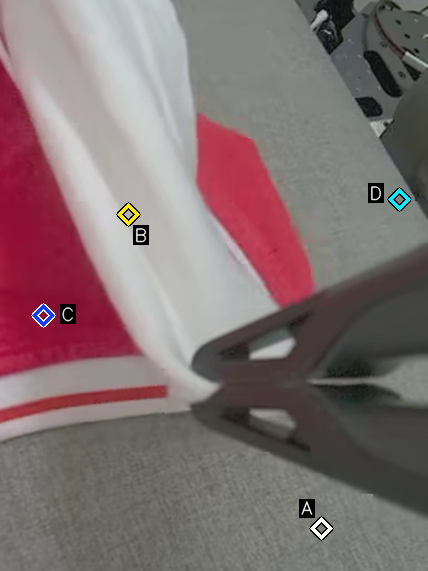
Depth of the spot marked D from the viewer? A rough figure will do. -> Looks like 26 cm.
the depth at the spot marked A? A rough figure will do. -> Maybe 19 cm.
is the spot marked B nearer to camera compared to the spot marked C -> Yes
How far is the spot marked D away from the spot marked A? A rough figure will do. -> Just about 13 cm.
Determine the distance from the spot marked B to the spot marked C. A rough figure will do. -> It's about 6 cm.
